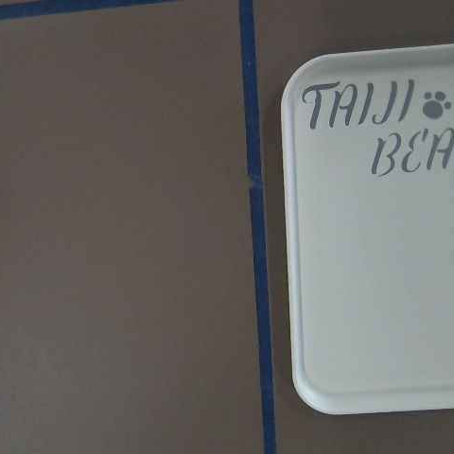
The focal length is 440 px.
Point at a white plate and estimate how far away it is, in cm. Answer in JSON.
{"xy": [385, 285], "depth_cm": 33.2}
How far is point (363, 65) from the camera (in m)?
0.307
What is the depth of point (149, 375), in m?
0.356
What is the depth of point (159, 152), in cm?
32.8
